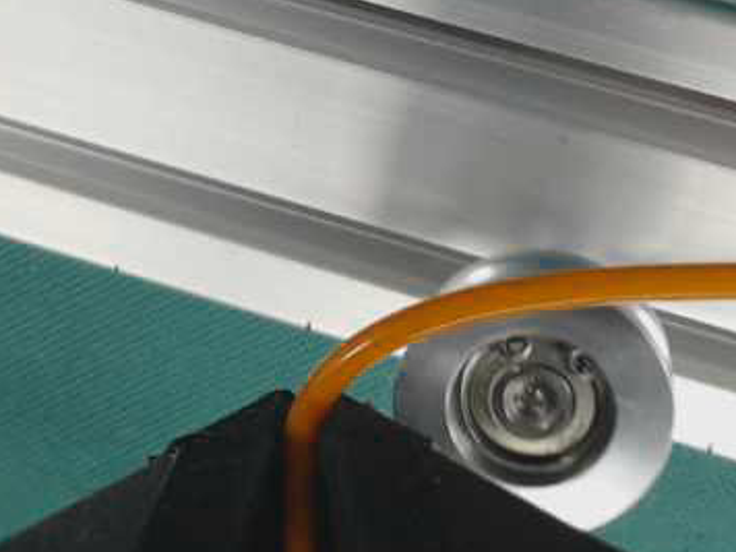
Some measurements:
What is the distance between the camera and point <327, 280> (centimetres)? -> about 20.4 centimetres
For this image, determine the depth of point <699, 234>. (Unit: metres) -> about 0.192 metres
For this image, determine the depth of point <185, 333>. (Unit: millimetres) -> about 240 millimetres
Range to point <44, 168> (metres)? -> about 0.210 metres
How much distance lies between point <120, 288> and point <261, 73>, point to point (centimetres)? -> about 6.0 centimetres
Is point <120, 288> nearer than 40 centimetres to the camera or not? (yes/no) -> yes
